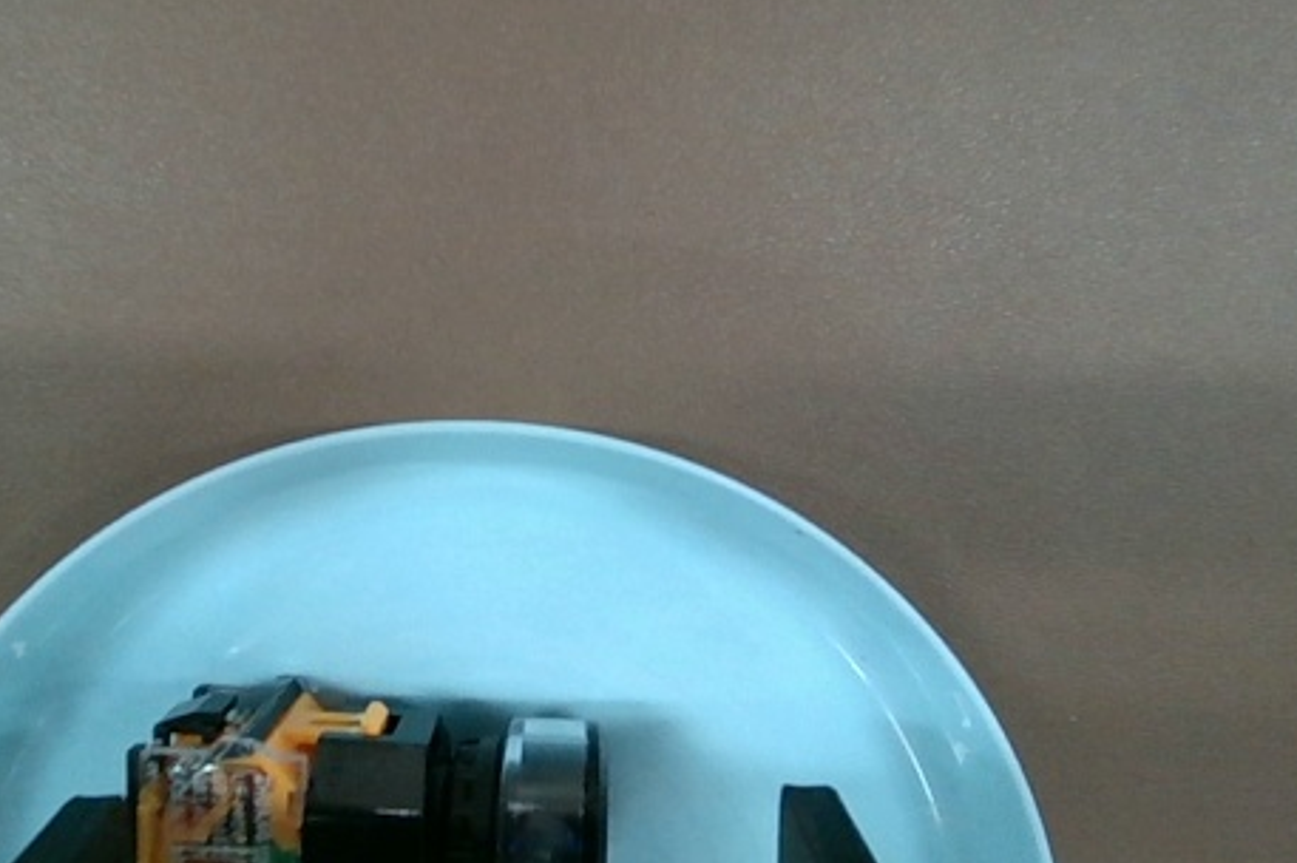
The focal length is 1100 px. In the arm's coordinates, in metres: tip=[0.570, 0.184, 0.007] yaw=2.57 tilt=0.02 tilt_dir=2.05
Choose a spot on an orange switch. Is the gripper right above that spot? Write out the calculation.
Orange switch: at (356, 841)
Going straight down, the gripper lands at: (461, 814)
Offset right in the image ≈ -0.013 m
Offset up in the image ≈ 0.006 m, ignoring height (the point only appears below the landing spot because of the viewpoint)
Image right, in the arm's axes = (cos(yaw), sin(yaw)) = (cos(2.57), sin(2.57)) = (-0.841, 0.541)
Image up, in the arm's axes = (-sin(yaw), cos(yaw)) = (-0.541, -0.841)
Move = offset right × image right + offset up × image up = -0.013 × (-0.841, 0.541) + 0.006 × (-0.541, -0.841) = (0.008, -0.012) m
New position = tip + move = (0.570, 0.184) + (0.008, -0.012) = (0.578, 0.172) m
Length of the move = √(0.008² + (-0.012)²) = 0.014 m
Lined up (within 0.02 m)? 0.014 < 0.02, so yes
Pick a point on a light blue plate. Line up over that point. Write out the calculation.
Light blue plate: at (464, 529)
Going straight down, the gripper lands at: (461, 814)
Offset right in the image ≈ 0.001 m
Offset up in the image ≈ 0.041 m
Image right, in the arm's axes = (cos(yaw), sin(yaw)) = (cos(2.57), sin(2.57)) = (-0.841, 0.541)
Image up, in the arm's axes = (-sin(yaw), cos(yaw)) = (-0.541, -0.841)
Move = offset right × image right + offset up × image up = 0.001 × (-0.841, 0.541) + 0.041 × (-0.541, -0.841) = (-0.023, -0.034) m
New position = tip + move = (0.570, 0.184) + (-0.023, -0.034) = (0.547, 0.150) m
Length of the move = √((-0.023)² + (-0.034)²) = 0.041 m
Lined up before moving (within 0.02 m)? 0.041 ≥ 0.02, so no
